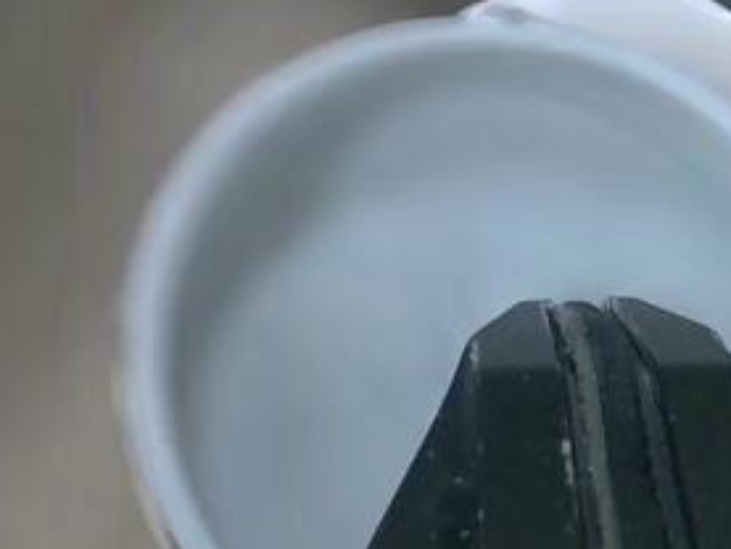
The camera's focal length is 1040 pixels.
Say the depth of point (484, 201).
Approx. 11.1 cm.
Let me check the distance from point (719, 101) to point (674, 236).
Approx. 1.5 cm.
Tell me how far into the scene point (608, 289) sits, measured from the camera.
Approx. 10.8 cm.
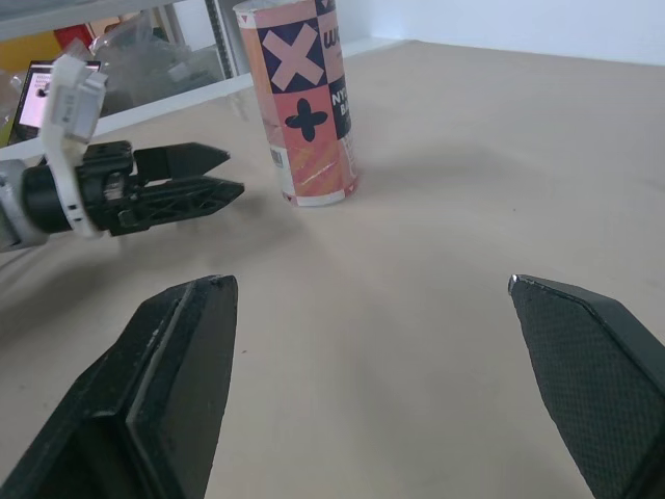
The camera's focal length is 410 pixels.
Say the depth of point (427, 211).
Approx. 29.2 cm.
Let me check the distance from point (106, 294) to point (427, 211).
Approx. 22.8 cm.
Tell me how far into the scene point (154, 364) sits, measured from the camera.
Approx. 6.0 cm.
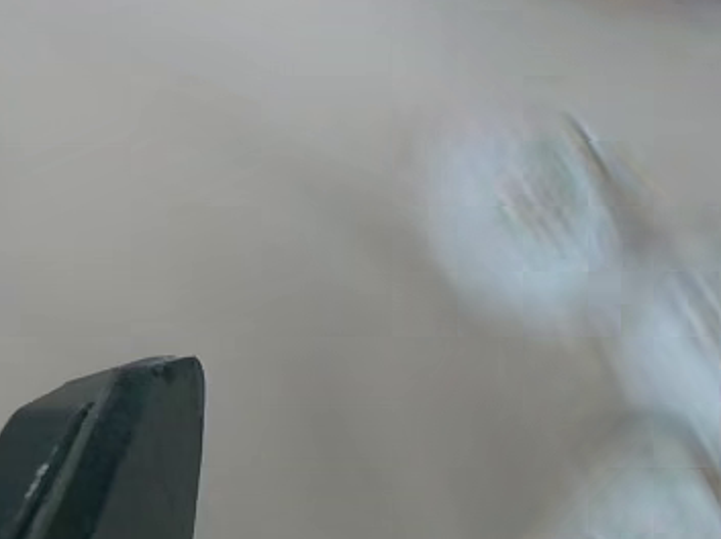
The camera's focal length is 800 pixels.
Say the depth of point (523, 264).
Approx. 26.3 cm.
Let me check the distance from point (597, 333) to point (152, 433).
Approx. 19.1 cm.
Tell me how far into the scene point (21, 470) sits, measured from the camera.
Approx. 6.6 cm.
